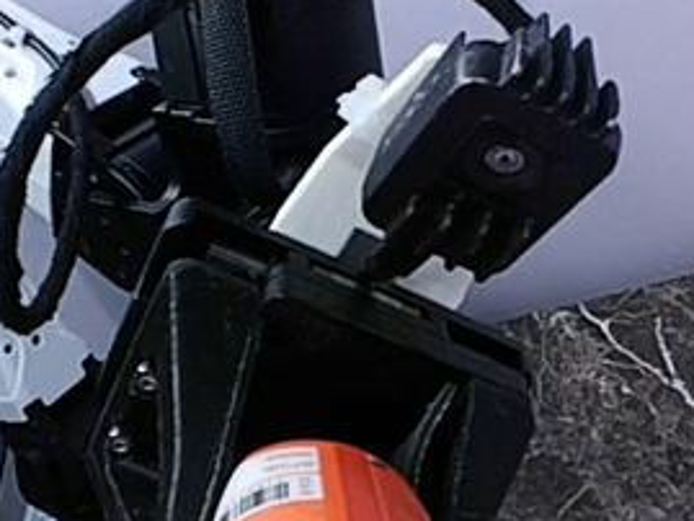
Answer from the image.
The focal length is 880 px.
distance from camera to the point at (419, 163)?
Around 16.9 centimeters.
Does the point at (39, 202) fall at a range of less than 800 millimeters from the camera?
Yes.
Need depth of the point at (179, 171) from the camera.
29.6 centimeters or so.
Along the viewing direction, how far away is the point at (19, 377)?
48.6 centimeters.
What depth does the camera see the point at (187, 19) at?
The point at (187, 19) sits about 26.6 centimeters away.
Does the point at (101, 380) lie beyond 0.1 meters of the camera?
Yes.
